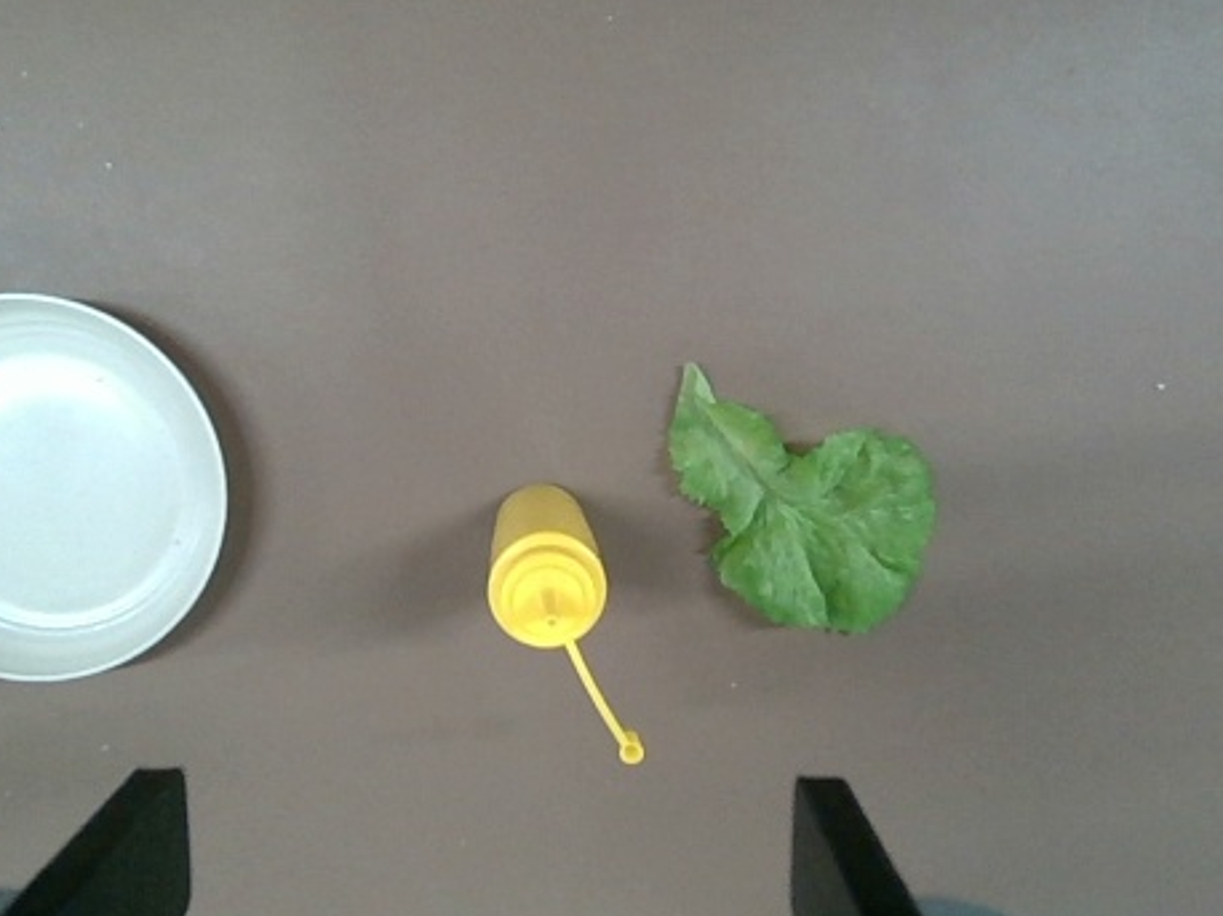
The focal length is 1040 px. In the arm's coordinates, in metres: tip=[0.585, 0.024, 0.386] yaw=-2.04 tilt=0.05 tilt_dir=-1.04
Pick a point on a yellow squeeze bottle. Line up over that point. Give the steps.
Yellow squeeze bottle: at (546, 564)
Going straight down, the gripper lands at: (522, 480)
Offset right in the picture ≈ 0.011 m
Offset up in the picture ≈ -0.015 m
Picture right, in the arm's axes = (cos(yaw), sin(yaw)) = (cos(-2.04), sin(-2.04)) = (-0.452, -0.892)
Picture up, in the arm's axes = (-sin(yaw), cos(yaw)) = (0.892, -0.452)
Move = offset right * picture right + offset up * picture up = 0.011 * (-0.452, -0.892) + (-0.015) * (0.892, -0.452) = (-0.018, -0.003) m
New position = tip + move = (0.585, 0.024) + (-0.018, -0.003) = (0.567, 0.021) m
Length of the move = sqrt((-0.018)^2 + (-0.003)^2) = 0.018 m
Lined up before moving (within 0.02 m)? 0.018 < 0.02, so yes
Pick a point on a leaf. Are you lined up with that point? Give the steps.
Leaf: at (831, 524)
Going straight down, the gripper lands at: (522, 480)
Offset right in the picture ≈ 0.163 m
Offset up in the picture ≈ -0.026 m
Picture right, in the arm's axes = (cos(yaw), sin(yaw)) = (cos(-2.04), sin(-2.04)) = (-0.452, -0.892)
Picture up, in the arm's axes = (-sin(yaw), cos(yaw)) = (0.892, -0.452)
Move = offset right * picture right + offset up * picture up = 0.163 * (-0.452, -0.892) + (-0.026) * (0.892, -0.452) = (-0.097, -0.134) m
New position = tip + move = (0.585, 0.024) + (-0.097, -0.134) = (0.488, -0.110) m
Length of the move = sqrt((-0.097)^2 + (-0.134)^2) = 0.165 m
Lined up (within 0.02 m)? 0.165 >= 0.02, so no
